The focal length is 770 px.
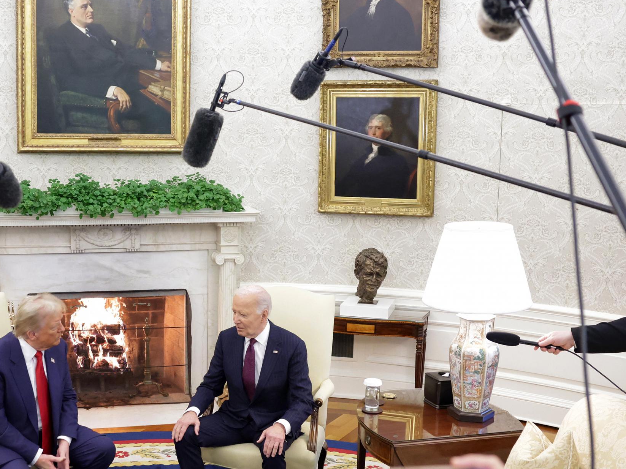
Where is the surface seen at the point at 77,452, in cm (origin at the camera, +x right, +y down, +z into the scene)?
(-130, 120, 412)

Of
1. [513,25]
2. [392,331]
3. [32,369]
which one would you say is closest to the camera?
[513,25]

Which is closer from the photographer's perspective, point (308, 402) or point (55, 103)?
point (308, 402)

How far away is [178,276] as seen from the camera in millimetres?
6385

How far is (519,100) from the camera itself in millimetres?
6167

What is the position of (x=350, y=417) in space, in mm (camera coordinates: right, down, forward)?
(297, 1486, 6226)

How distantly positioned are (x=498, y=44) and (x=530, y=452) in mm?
3721

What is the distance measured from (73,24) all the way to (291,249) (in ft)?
8.50

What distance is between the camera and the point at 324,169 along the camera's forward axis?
256 inches

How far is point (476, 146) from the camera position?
20.7 feet

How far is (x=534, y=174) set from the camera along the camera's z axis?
6.14m

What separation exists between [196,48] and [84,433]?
348 centimetres

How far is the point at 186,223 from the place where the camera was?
6278 millimetres

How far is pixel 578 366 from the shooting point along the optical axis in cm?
599

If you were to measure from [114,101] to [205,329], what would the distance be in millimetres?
2050

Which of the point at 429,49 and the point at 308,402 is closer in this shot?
the point at 308,402

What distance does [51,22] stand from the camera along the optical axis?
6025mm

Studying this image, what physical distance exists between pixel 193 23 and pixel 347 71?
52.9 inches

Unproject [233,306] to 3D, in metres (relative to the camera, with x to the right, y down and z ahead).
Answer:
(-0.47, 0.42, 4.42)

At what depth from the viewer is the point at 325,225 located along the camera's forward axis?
6.63 metres

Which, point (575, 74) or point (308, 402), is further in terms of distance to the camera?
point (575, 74)

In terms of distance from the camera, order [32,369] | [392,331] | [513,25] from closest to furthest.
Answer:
[513,25] < [32,369] < [392,331]

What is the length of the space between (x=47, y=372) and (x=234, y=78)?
129 inches
